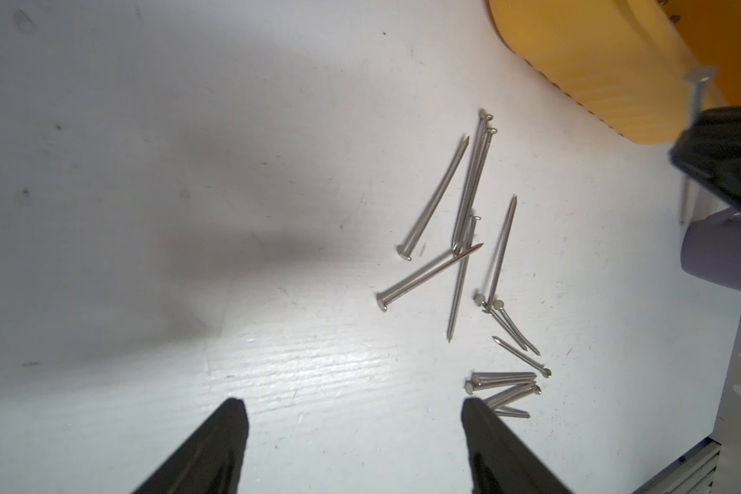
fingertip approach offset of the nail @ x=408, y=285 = 71 millimeters
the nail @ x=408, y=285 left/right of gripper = right
